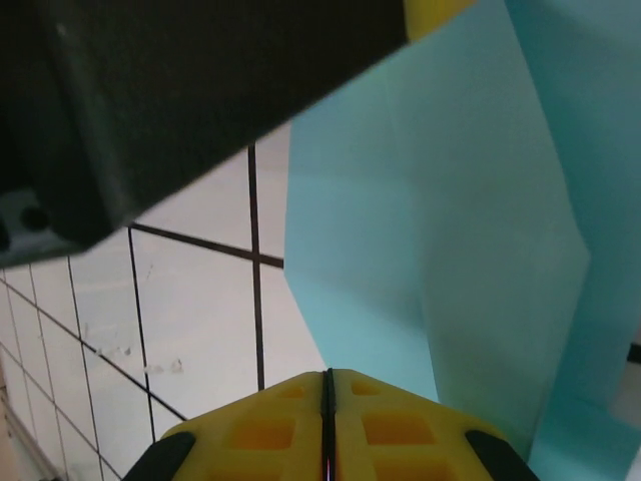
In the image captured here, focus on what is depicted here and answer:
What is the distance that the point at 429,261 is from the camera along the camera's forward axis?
4.02 inches

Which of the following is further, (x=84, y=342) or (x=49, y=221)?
(x=84, y=342)

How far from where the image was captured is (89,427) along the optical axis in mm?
319

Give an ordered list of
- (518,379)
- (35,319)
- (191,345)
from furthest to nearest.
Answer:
(35,319), (191,345), (518,379)

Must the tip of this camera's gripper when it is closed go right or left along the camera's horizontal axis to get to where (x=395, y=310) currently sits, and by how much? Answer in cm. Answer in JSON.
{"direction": "right", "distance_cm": 1.9}

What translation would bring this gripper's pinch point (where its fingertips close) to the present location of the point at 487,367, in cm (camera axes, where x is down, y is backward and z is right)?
(-0.4, -0.4, 3.9)

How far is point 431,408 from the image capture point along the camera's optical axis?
6.9 cm

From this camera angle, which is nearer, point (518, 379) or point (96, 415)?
point (518, 379)

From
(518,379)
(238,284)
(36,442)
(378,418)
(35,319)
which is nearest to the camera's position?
(378,418)

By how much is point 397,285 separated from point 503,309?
0.028 m

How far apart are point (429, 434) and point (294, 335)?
0.081 m

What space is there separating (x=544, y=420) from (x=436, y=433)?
4.6 centimetres

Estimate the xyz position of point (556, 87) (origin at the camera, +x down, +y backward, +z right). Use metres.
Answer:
(-0.031, -0.078, 0.047)

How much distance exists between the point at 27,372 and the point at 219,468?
0.492 metres

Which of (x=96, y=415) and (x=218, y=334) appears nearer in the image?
(x=218, y=334)

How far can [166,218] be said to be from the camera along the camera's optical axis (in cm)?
18.2

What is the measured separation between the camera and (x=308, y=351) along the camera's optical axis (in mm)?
137

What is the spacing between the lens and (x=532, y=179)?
8.3 cm

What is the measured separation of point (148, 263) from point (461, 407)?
0.161 meters

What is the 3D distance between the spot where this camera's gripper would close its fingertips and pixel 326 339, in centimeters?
3.8

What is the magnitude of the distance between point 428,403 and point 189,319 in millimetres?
139

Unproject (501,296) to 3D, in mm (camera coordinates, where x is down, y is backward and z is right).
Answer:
(12, -92, 42)

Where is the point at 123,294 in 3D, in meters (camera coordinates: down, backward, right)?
(0.028, -0.227, -0.113)

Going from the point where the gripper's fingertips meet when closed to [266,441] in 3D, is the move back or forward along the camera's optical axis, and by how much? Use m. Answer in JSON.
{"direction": "back", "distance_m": 0.022}

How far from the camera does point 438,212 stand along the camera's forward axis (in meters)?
0.098

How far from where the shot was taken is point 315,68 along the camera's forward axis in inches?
1.52

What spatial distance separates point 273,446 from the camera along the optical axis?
6.9 centimetres
